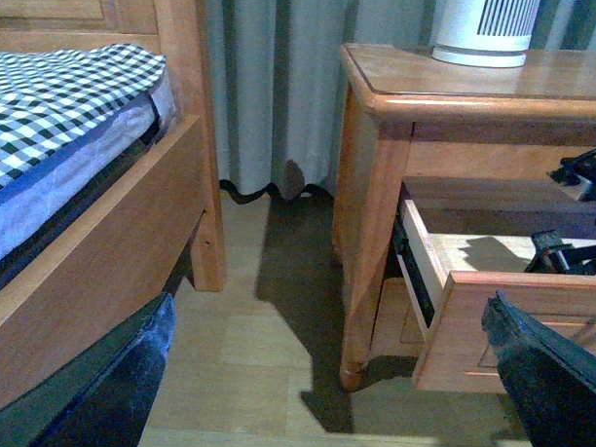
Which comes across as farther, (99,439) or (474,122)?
(474,122)

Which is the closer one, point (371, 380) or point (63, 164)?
point (63, 164)

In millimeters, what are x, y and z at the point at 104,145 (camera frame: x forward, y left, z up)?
(410, 206, 83)

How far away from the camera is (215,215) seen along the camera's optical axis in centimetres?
73.4

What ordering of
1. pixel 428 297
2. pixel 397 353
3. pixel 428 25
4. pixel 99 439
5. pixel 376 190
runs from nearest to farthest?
pixel 99 439, pixel 428 297, pixel 376 190, pixel 397 353, pixel 428 25

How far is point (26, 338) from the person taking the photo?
251 mm

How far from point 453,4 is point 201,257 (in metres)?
0.603

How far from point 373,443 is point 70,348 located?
1.488 ft

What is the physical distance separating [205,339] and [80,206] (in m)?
0.426

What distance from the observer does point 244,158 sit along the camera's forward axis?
1.086 meters

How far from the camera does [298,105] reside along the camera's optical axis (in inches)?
40.03

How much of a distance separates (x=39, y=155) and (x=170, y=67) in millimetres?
336

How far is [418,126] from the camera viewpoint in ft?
1.288

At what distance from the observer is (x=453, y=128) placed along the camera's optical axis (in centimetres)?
39.4

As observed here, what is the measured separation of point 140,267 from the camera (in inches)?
16.87

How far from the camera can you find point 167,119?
0.562m

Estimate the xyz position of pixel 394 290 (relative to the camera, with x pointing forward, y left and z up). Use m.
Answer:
(0.514, -0.128, -0.089)

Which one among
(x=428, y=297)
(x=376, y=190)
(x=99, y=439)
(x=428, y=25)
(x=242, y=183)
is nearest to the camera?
(x=99, y=439)

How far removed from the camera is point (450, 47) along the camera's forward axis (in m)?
0.547

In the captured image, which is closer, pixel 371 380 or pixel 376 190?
pixel 376 190

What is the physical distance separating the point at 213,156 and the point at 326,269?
385 mm

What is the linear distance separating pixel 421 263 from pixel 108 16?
1.863ft

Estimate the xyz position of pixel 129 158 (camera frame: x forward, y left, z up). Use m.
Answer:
(0.472, 0.206, 0.080)
